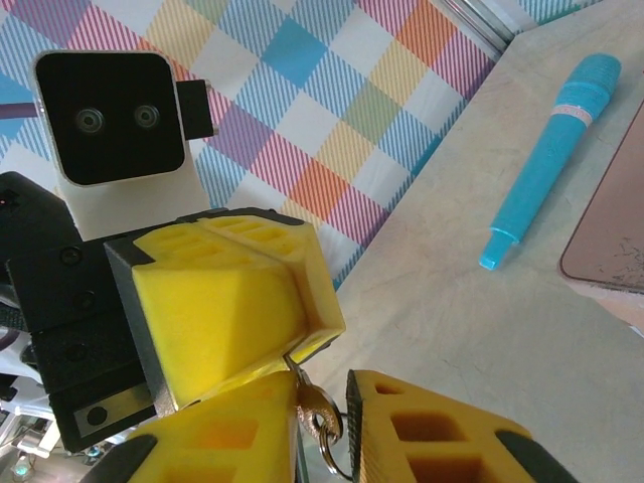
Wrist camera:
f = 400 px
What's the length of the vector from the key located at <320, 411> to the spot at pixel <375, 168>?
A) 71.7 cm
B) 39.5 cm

A

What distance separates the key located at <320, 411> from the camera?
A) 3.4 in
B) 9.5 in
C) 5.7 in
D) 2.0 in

A

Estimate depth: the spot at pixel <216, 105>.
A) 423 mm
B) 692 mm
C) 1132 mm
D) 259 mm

B

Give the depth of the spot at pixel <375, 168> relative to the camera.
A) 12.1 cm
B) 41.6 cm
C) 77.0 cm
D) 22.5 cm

C

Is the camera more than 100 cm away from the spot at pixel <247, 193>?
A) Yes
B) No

B

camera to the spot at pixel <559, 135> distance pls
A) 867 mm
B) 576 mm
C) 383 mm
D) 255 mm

C

